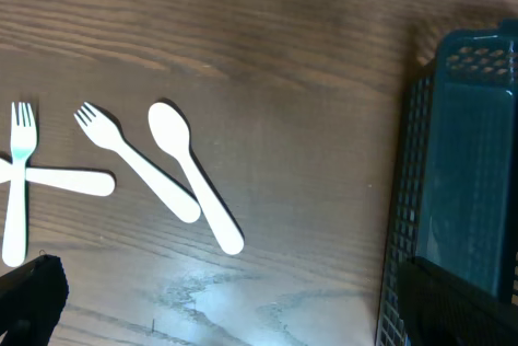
Compute the lateral displacement of the fork at (103, 131) from the center of the fingertips. Report lengths in millimetres.
120 mm left
Looking at the image, does the white spoon at (168, 126) sit to the right of the end effector? Yes or no?
No
How far must the jaws travel forward to reach the level of the white spoon at (168, 126)? Report lengths in millimetres.
About 249 mm
